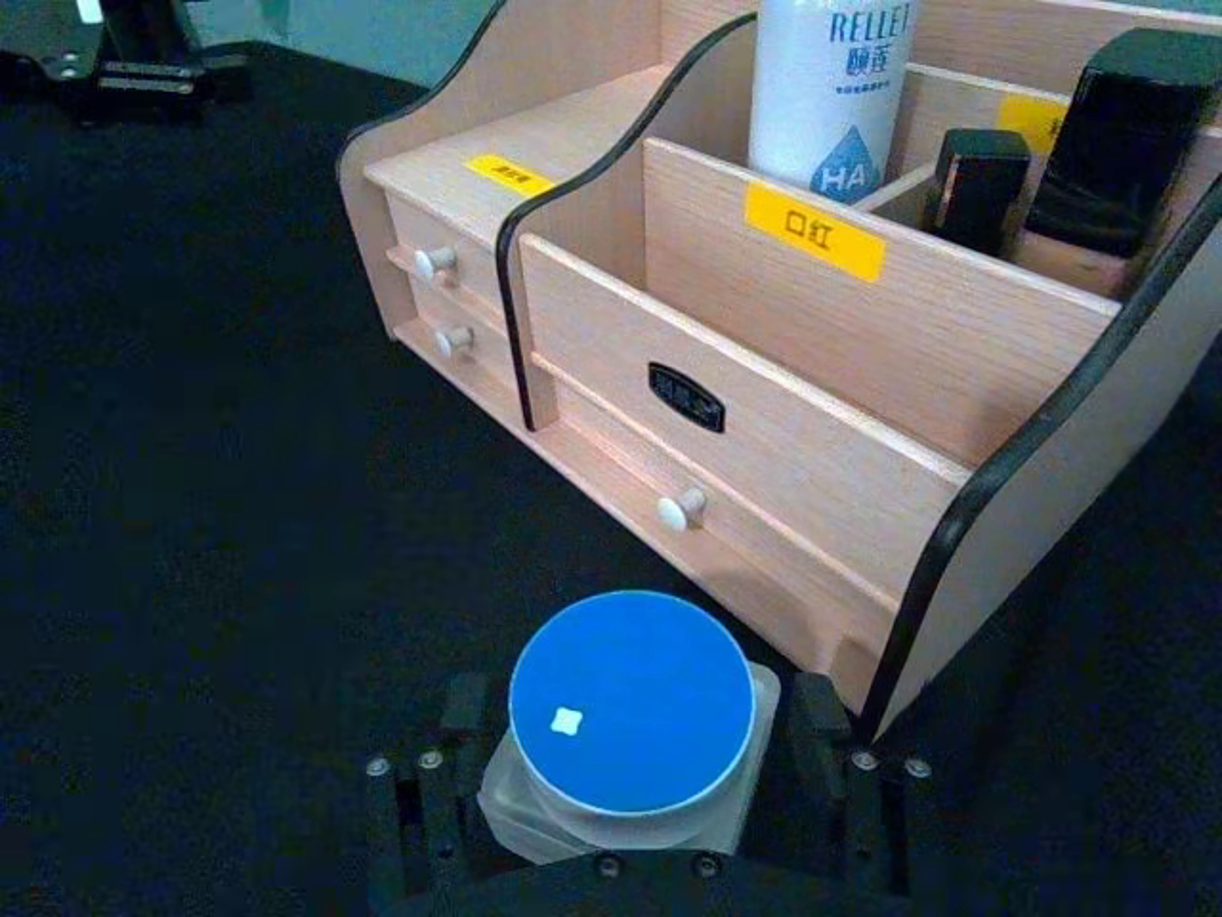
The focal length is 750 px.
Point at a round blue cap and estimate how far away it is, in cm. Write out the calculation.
Position in the image: (631, 688)
Edge pixels: (510, 703), (753, 703)
Apparent size = 753 - 510 = 243 px
Actual size ≈ 5.2 cm
Depth = focal length · actual size / apparent size = 750 · 5.2 / 243 = 16.0 cm
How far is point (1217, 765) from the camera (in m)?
0.196
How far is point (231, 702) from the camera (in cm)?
23.2
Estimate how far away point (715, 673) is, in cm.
16.4
